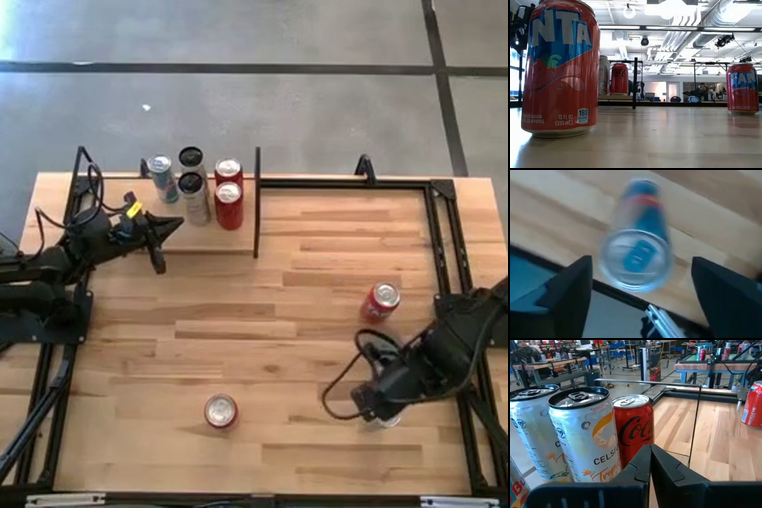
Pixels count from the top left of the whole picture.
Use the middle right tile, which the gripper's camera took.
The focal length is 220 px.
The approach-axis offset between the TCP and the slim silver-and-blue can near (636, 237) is 1.5 inches.
